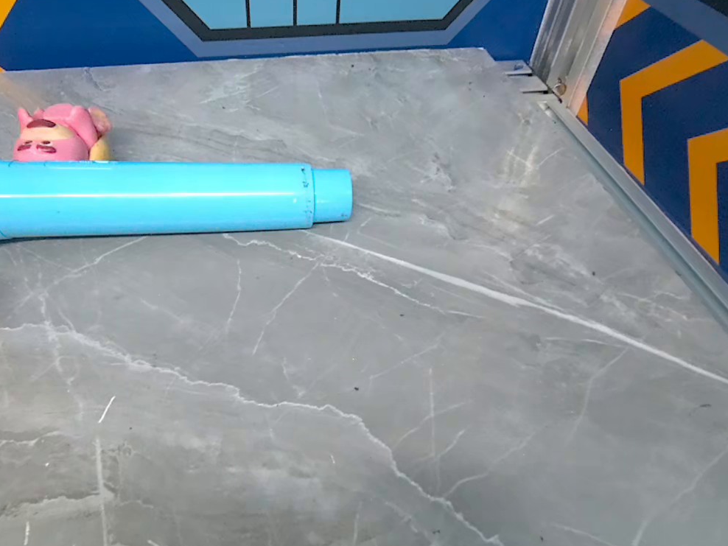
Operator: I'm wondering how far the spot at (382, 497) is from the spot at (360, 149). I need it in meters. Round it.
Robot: 0.21
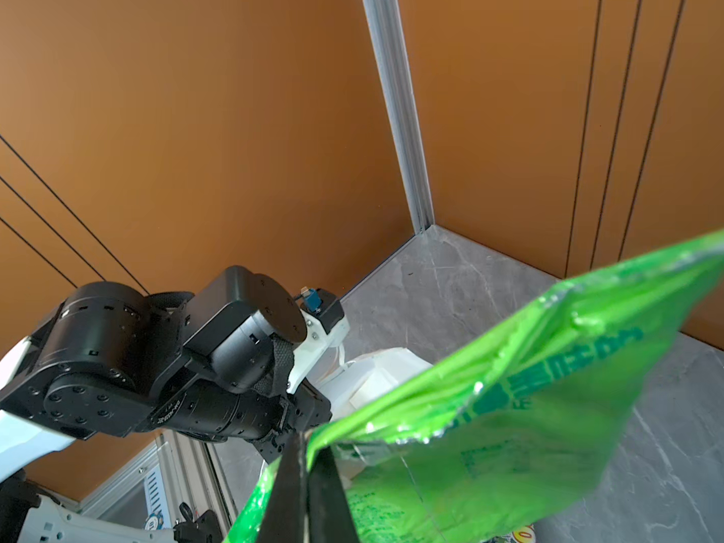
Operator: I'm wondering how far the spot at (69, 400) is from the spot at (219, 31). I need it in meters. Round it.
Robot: 0.52
